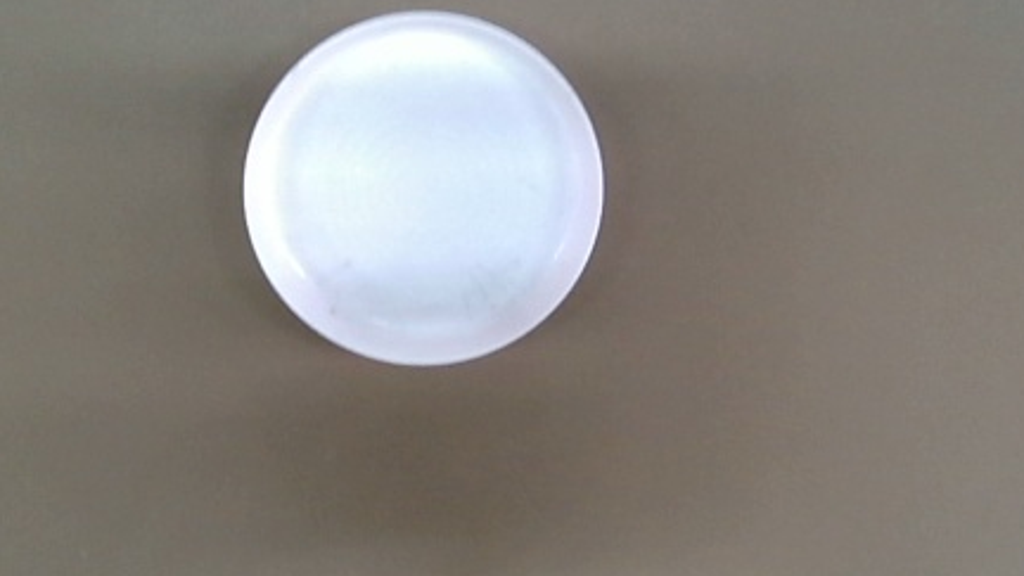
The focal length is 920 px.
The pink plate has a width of 19 cm.
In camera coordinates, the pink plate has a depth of 49 cm.
